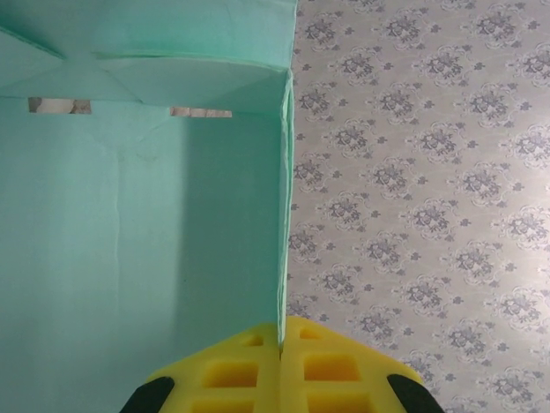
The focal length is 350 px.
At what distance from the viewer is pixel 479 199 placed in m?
0.51

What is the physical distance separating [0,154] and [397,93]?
535mm

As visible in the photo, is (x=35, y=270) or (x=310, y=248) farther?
(x=310, y=248)

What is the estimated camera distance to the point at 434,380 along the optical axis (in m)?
0.52

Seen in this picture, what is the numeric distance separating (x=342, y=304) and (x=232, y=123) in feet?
1.61

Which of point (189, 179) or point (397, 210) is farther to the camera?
point (397, 210)

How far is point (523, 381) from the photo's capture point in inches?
19.21

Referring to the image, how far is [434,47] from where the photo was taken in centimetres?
52.3

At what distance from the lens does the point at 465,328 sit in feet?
1.66

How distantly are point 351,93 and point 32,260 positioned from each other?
1.721ft

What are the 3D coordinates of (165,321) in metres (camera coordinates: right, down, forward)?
(-0.036, 0.038, 0.112)

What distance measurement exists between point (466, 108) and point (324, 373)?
550 mm

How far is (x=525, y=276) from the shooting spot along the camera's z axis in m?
0.49

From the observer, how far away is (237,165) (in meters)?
0.11

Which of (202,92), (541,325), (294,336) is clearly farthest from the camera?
(541,325)

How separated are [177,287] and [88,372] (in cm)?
4.1

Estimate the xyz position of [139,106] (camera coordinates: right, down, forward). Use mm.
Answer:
(-42, -31, 106)

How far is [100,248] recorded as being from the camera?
0.357 ft

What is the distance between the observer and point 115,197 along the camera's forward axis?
4.24 inches

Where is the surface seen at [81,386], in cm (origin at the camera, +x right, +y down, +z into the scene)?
(-6.4, 5.9, 11.2)

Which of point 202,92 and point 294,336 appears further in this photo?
point 202,92

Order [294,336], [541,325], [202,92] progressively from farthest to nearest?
[541,325] > [202,92] > [294,336]

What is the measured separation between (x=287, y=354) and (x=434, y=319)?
0.53 m
